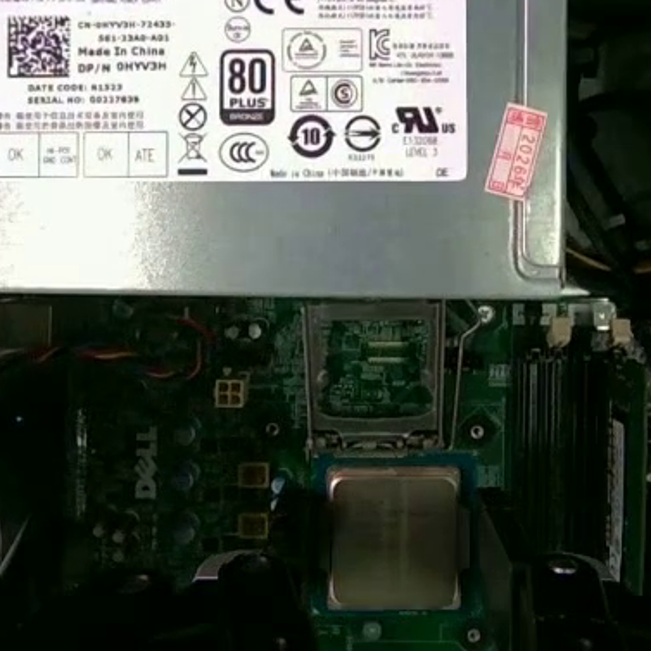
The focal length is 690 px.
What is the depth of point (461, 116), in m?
0.110
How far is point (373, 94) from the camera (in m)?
0.110
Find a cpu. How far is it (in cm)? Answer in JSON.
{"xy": [394, 534], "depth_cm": 15.1}
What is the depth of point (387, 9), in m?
0.110
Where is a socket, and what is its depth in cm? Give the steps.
Pixel: (373, 372)
Edge pixels: (308, 376), (441, 374)
Span in the image = sqrt((441 - 308)^2 + (376 - 374)^2) = 133 px
Real span ≈ 4.8 cm
Distance from the camera = focal length * real span / span in the image = 690 * 4.8 / 133 = 24.9 cm
